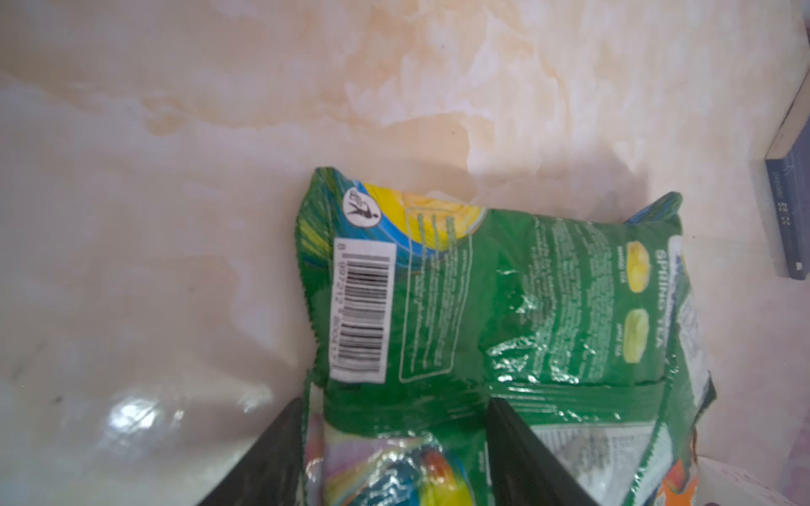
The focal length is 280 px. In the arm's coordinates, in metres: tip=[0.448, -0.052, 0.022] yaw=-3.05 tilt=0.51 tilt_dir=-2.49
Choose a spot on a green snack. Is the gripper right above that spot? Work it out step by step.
Green snack: at (482, 307)
Spot straight below the gripper: (392, 416)
Error right in the picture ≈ 0.023 m
Error up in the picture ≈ 0.037 m
Picture right, in the arm's axes = (cos(yaw), sin(yaw)) = (cos(-3.05), sin(-3.05)) = (-0.996, -0.091)
Picture up, in the arm's axes = (-sin(yaw), cos(yaw)) = (0.091, -0.996)
Move = error right · picture right + error up · picture up = 0.023 · (-0.996, -0.091) + 0.037 · (0.091, -0.996) = (-0.020, -0.039) m
New position = tip + move = (0.448, -0.052) + (-0.020, -0.039) = (0.428, -0.091) m
Distance to move = √((-0.020)² + (-0.039)²) = 0.044 m
Lined up (within 0.02 m)? 0.044 ≥ 0.02, so no
